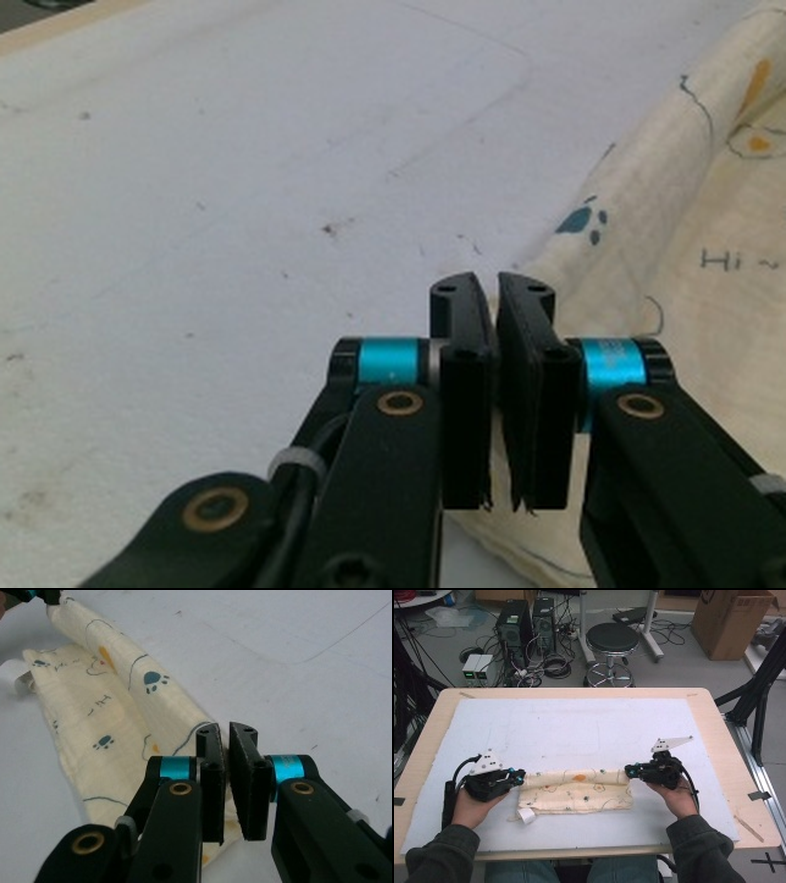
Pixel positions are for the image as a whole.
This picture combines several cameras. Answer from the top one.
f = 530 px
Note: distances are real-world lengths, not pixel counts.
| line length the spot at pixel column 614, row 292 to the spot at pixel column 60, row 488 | 16.9 cm |
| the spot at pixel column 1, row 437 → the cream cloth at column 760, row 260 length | 26.2 cm |
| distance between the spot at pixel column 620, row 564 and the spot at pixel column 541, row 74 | 27.5 cm |
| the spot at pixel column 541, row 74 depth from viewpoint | 28.6 cm |
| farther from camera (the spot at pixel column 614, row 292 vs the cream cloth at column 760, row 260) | the cream cloth at column 760, row 260 |
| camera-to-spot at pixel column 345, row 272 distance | 20.2 cm |
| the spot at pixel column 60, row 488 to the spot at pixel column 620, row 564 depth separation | 9.0 cm |
